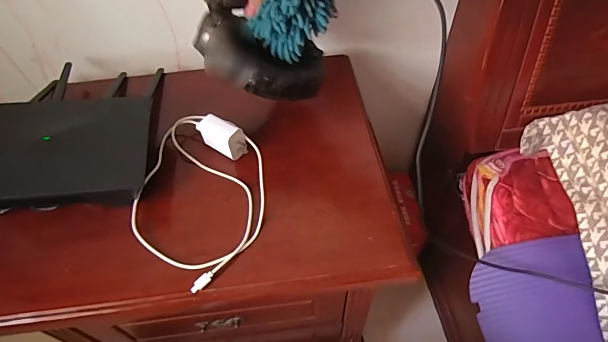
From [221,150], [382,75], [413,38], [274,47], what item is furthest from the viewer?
[382,75]

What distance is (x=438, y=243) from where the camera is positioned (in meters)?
0.94

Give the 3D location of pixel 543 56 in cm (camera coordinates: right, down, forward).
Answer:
(34.6, -16.6, 54.5)

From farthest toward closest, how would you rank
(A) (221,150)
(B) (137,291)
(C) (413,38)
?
(C) (413,38), (A) (221,150), (B) (137,291)

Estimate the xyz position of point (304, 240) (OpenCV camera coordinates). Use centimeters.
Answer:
(0.0, 8.1, 44.2)

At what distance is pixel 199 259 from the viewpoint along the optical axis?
0.43 m

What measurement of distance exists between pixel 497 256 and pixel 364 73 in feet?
1.36

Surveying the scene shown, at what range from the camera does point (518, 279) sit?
52.5 cm

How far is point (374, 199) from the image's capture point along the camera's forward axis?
0.47m

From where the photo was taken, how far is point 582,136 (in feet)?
1.80

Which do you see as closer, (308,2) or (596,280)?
(308,2)

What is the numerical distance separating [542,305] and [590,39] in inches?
15.01

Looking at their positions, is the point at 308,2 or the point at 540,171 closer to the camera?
the point at 308,2

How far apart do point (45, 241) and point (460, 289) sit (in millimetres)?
815

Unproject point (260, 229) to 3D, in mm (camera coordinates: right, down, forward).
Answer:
(-51, 70, 448)

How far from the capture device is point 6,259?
1.490ft

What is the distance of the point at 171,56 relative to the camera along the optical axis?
663mm

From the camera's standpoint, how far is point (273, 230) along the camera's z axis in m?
0.45

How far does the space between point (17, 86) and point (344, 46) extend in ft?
1.97

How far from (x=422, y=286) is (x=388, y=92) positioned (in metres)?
0.48

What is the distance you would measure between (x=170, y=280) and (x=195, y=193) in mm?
115

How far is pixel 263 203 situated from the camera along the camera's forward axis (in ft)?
1.52
